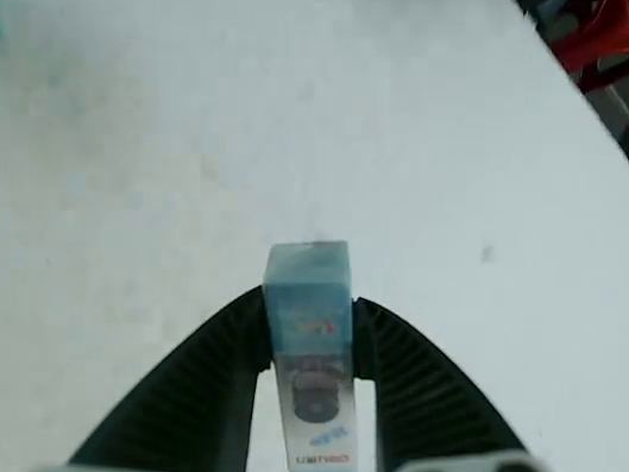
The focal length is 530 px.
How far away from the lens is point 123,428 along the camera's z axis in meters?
0.092

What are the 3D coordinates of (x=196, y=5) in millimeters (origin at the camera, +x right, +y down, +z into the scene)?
(-62, -122, 294)

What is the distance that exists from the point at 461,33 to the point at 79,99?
0.804ft

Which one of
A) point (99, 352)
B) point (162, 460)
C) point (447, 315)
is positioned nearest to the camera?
point (162, 460)

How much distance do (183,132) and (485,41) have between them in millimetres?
223

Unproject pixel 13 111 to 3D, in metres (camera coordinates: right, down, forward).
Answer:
(-0.138, -0.057, 0.258)

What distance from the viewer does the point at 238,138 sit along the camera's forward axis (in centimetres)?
30.0

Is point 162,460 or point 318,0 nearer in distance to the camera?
point 162,460

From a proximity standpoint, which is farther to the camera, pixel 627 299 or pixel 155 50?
pixel 627 299

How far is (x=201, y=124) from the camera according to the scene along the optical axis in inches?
11.50

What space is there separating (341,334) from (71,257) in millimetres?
182

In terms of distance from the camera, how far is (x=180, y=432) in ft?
0.301

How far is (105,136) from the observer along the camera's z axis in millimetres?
273

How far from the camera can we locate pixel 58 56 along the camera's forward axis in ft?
0.875

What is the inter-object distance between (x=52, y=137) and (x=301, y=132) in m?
0.127

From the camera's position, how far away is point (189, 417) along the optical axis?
0.095m

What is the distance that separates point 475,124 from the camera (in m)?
0.369

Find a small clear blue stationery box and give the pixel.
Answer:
[307, 274]
